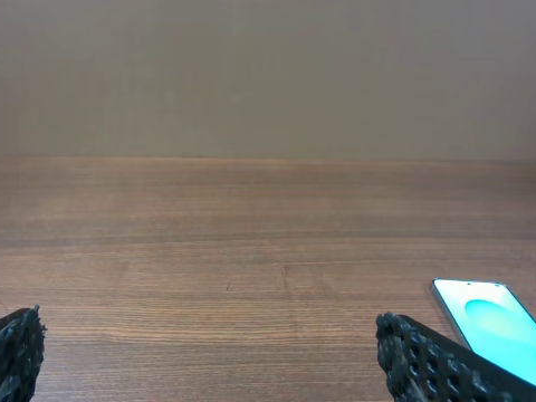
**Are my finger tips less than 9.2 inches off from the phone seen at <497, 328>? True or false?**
false

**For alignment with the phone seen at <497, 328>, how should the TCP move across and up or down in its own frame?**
right by 9.4 inches, down by 6.3 inches

